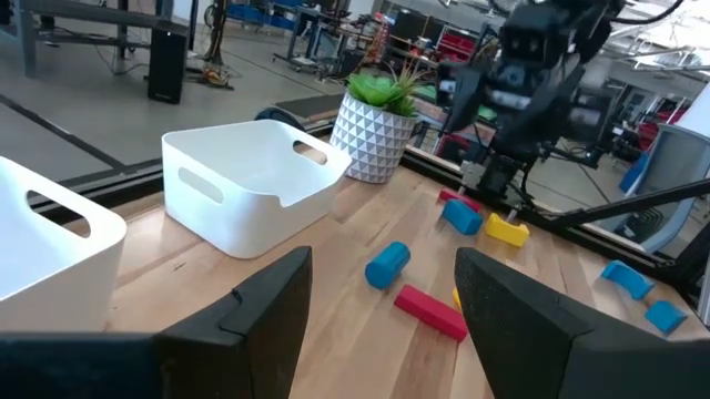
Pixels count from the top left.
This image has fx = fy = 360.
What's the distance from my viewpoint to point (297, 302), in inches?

3.4

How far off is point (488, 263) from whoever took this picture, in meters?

0.093

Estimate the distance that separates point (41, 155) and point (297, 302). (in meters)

2.483

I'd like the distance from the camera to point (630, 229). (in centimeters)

160.7

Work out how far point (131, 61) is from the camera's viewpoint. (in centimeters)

370.6

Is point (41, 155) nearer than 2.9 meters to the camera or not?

yes

